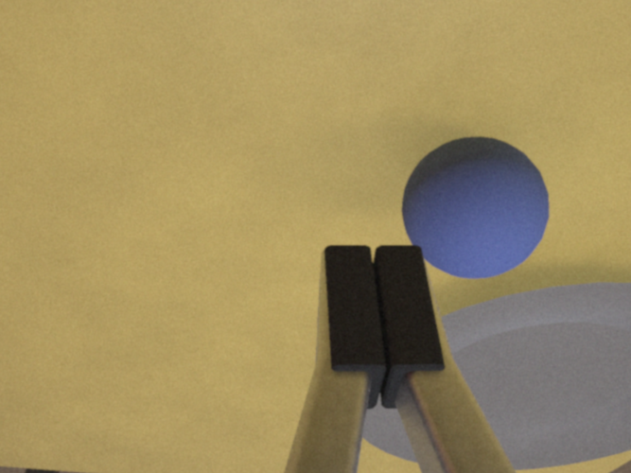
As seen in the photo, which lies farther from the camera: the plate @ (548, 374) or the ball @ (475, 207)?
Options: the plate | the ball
the plate
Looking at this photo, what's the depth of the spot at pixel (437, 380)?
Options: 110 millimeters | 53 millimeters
110 millimeters
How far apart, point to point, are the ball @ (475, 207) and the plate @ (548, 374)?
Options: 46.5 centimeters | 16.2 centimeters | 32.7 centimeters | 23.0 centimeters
23.0 centimeters
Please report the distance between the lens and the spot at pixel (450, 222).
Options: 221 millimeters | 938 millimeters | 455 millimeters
221 millimeters
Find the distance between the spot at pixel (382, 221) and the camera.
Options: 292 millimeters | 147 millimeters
292 millimeters
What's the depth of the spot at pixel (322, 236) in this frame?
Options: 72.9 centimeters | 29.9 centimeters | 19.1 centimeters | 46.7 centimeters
29.9 centimeters
